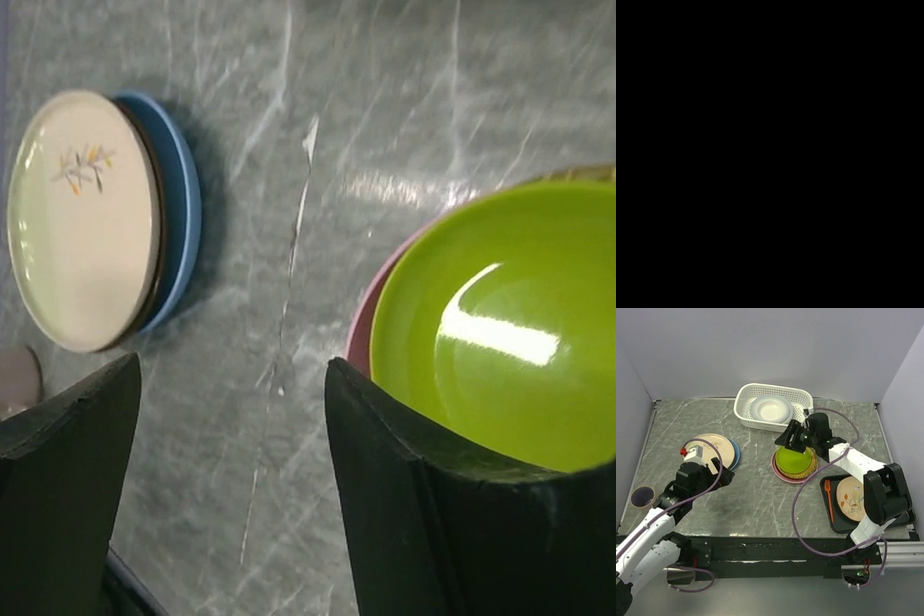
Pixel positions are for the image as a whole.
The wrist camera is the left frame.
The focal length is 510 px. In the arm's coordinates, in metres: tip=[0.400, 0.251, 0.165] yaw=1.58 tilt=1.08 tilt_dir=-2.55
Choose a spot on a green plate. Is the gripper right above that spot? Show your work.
Green plate: at (507, 322)
Where the gripper would land: (422, 336)
Offset right in the picture ≈ 0.034 m
Offset up in the picture ≈ 0.008 m
Picture right, in the arm's axes = (cos(yaw), sin(yaw)) = (cos(1.58), sin(1.58)) = (-0.009, 1.000)
Picture up, in the arm's axes = (-sin(yaw), cos(yaw)) = (-1.000, -0.009)
Move = offset right * picture right + offset up * picture up = 0.034 * (-0.009, 1.000) + 0.008 * (-1.000, -0.009) = (-0.008, 0.034) m
Target = tip + move = (0.400, 0.251) + (-0.008, 0.034) = (0.392, 0.285) m
Length of the move = sqrt((-0.008)^2 + 0.034^2) = 0.035 m
Lined up (within 0.02 m)? 0.035 >= 0.02, so no
